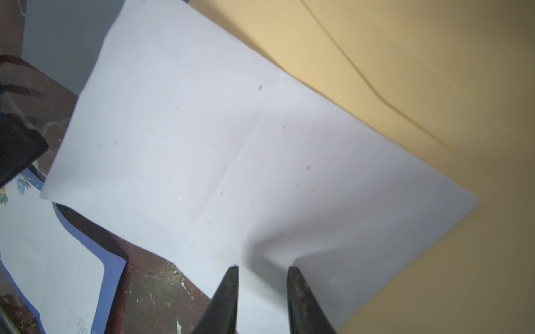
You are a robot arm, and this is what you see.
sideways and vertical correction to aim the gripper at the paper at column 202, row 145? Roughly is fine. Reply in plain English. Answer: Move 1 inch to the left and 2 inches up.
